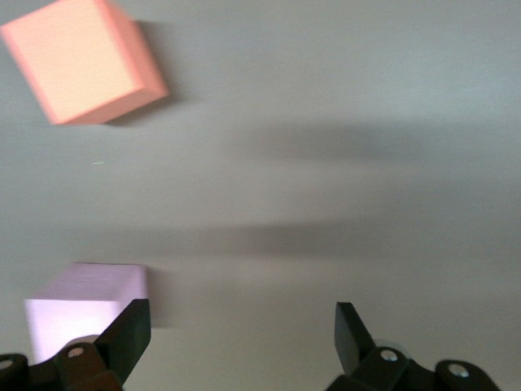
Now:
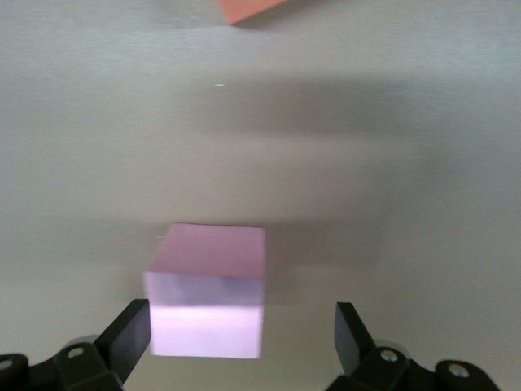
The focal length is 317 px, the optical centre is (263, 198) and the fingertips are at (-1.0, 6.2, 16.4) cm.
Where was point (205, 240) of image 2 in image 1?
[90, 275]
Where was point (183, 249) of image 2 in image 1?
[70, 282]
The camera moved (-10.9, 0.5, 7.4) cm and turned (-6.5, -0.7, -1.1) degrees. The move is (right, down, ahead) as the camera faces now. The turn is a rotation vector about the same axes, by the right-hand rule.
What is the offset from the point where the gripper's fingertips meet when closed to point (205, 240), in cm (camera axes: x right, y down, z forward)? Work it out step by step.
In image 1: (90, 275)
Lens distortion: small
Without the rotation = (90, 275) rotated by (6.5, 0.7, 1.1) degrees = (97, 234)
Disparity in x = 97 - 205 = -108 px
Pixels from centre = 97 - 263 = -166 px
Depth = (focal length * move right - pixels from centre * move ahead) / disparity = (317 * (-10.9) - (-166) * 7.4) / (-108) = (-3455.3 - (-1228.4)) / (-108) = -2226.9 / (-108) = 20.6 cm
Right of the camera = (x - centre x) * depth / focal length = (205 - 263) * 20.6 / 317 = -3.8 cm
Down from the camera = (y - centre y) * depth / focal length = (240 - 198) * 20.6 / 317 = 2.7 cm
Offset = (right, down, depth) - fingertips = (-3.8, 2.7, 20.6) - (-1.0, 6.2, 16.4) = (-2.8, -3.5, 4.2) cm
Between the fingers? no
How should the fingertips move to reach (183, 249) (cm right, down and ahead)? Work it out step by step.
In image 1: (70, 282)
Lens distortion: small
Without the rotation = (70, 282) rotated by (6.5, 0.7, 1.1) degrees = (78, 240)
Disparity in x = 78 - 183 = -105 px
Pixels from centre = 78 - 263 = -185 px
Depth = (focal length * move right - pixels from centre * move ahead) / disparity = (317 * (-10.9) - (-185) * 7.4) / (-105) = (-3455.3 - (-1369)) / (-105) = -2086.3 / (-105) = 19.9 cm
Right of the camera = (x - centre x) * depth / focal length = (183 - 263) * 19.9 / 317 = -5.0 cm
Down from the camera = (y - centre y) * depth / focal length = (249 - 198) * 19.9 / 317 = 3.2 cm
Offset = (right, down, depth) - fingertips = (-5.0, 3.2, 19.9) - (-1.0, 6.2, 16.4) = (-4.0, -3.0, 3.5) cm
Between the fingers? no
